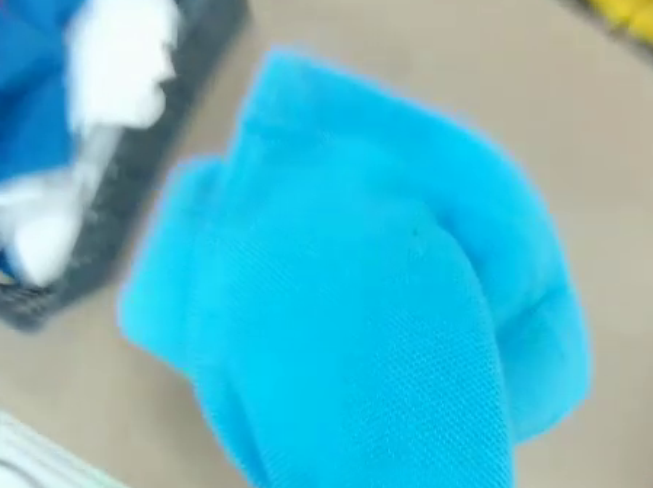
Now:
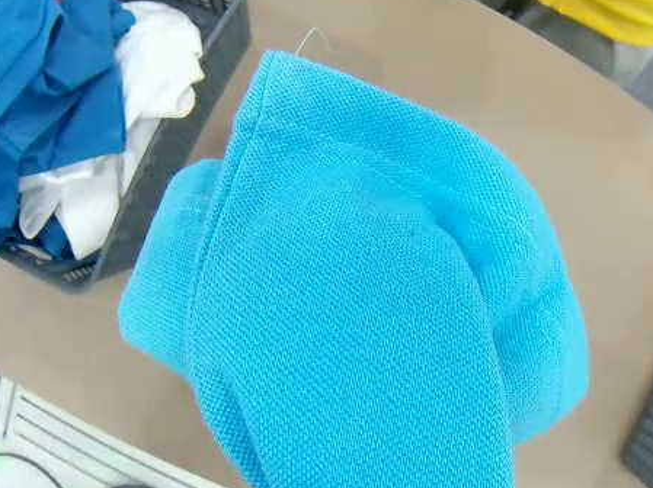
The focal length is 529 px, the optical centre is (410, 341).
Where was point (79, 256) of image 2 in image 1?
[37, 282]
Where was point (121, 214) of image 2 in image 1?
[83, 235]
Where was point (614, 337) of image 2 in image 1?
out of view
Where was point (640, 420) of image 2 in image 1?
out of view
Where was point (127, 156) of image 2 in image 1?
[86, 168]
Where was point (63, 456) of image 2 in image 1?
[49, 466]
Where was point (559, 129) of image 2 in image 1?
[616, 143]
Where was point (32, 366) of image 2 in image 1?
[7, 385]
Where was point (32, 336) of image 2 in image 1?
[6, 353]
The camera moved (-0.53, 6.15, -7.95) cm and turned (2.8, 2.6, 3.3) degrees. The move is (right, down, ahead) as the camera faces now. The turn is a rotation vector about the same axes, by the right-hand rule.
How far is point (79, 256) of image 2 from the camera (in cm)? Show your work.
Same point in image 1: (37, 282)
Lens distortion: too large to triangulate
Depth: about 38.6 cm
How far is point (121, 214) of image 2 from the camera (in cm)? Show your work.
Same point in image 1: (83, 235)
Lens distortion: too large to triangulate
Depth: about 36.7 cm
